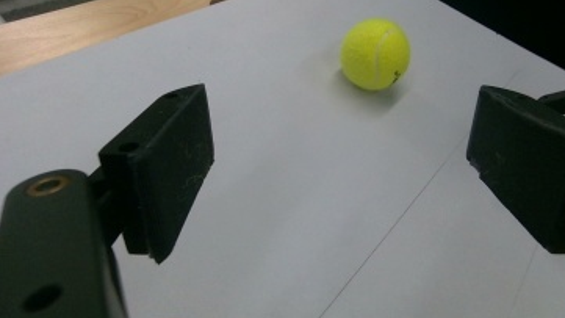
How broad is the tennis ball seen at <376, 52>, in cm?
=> 6.1 centimeters
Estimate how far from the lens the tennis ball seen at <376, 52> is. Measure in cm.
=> 29.7 centimeters
